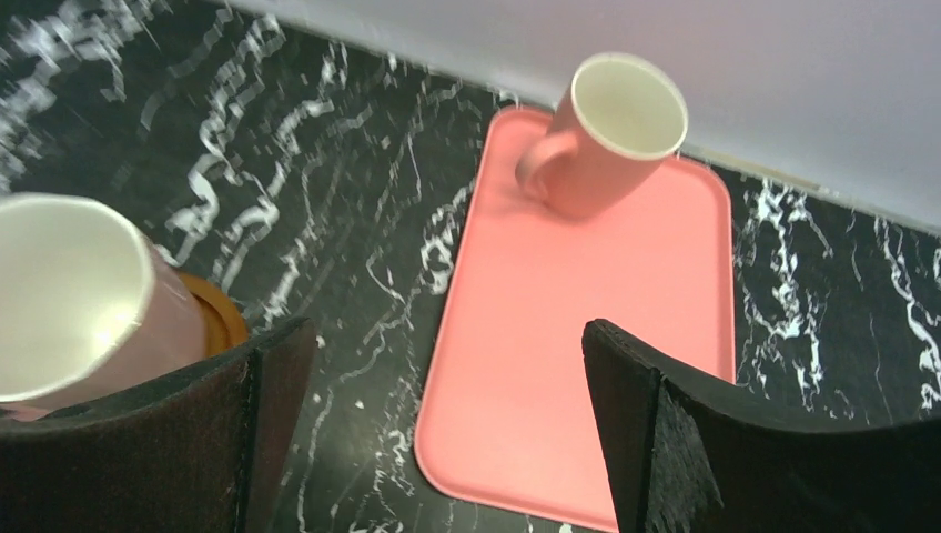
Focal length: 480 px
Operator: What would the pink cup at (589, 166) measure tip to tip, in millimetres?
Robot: approximately 119 mm
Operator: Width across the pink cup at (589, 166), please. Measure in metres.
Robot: approximately 0.074 m
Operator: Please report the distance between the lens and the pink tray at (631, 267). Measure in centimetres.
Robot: approximately 38.2 cm
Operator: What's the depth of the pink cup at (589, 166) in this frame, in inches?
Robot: approximately 12.2 in
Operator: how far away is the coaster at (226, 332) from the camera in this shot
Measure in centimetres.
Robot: approximately 29.2 cm
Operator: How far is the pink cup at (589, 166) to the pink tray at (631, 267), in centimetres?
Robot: approximately 10.9 cm
